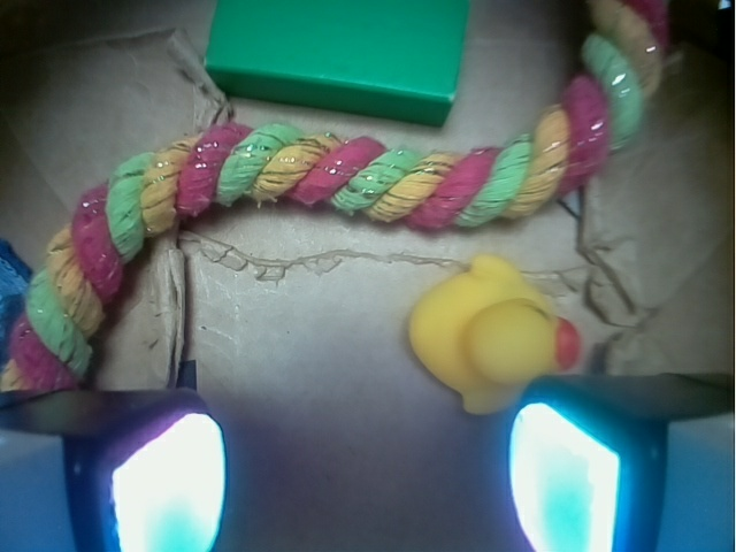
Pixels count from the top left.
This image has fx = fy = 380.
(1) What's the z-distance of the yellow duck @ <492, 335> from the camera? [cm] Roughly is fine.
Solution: Approximately 8 cm.
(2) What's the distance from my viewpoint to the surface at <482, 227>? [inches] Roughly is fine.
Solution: Approximately 4 in.
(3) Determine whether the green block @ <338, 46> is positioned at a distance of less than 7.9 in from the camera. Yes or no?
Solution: Yes.
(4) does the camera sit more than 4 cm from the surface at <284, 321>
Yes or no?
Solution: Yes.
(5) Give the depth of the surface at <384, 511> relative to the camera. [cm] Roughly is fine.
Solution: Approximately 9 cm.
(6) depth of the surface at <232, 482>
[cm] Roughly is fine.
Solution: Approximately 10 cm.
